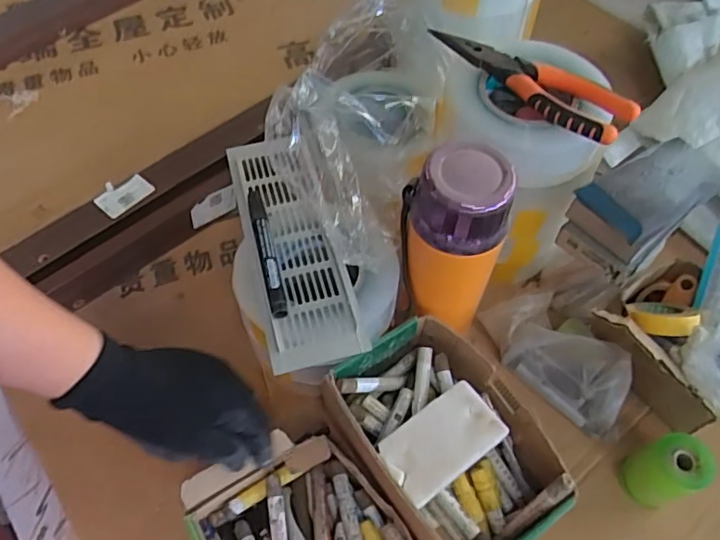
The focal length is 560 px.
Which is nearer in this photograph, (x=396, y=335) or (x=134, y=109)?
(x=396, y=335)

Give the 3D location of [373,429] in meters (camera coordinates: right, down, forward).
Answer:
(0.012, 0.139, 0.490)

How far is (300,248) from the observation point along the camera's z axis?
510mm

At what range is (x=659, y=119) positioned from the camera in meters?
0.712

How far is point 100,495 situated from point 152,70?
609 millimetres

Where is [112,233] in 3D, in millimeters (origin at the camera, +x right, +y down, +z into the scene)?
(-276, -41, 627)

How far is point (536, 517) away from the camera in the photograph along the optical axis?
42.1cm

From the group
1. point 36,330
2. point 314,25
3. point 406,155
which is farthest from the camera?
point 314,25

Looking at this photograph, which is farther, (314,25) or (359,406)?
(314,25)

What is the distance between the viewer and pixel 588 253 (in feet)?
1.641

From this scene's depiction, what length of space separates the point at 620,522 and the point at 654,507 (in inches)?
1.38

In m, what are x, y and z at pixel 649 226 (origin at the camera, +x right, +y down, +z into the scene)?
(0.234, -0.035, 0.453)

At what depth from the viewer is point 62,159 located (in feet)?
2.470

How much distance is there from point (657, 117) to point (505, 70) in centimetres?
32.9

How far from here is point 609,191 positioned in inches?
18.03

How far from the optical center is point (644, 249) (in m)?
0.475

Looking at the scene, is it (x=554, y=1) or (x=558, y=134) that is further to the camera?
(x=554, y=1)

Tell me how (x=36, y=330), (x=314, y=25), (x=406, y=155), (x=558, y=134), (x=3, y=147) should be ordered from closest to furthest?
(x=36, y=330)
(x=558, y=134)
(x=406, y=155)
(x=3, y=147)
(x=314, y=25)

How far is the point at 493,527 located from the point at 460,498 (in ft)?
0.107

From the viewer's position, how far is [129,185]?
655mm

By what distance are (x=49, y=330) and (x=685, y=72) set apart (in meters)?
0.803

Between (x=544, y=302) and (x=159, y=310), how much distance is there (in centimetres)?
40.9

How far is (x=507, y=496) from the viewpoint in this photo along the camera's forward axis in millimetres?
476
